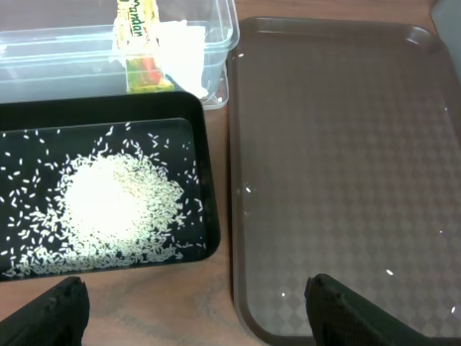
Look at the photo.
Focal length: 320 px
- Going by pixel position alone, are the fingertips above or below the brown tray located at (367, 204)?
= below
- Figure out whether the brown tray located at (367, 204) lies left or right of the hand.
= right
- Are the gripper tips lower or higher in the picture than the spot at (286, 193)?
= lower
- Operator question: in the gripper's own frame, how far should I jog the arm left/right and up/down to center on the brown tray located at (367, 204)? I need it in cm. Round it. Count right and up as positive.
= [19, -11]
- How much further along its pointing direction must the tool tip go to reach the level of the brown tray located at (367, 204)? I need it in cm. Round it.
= 23
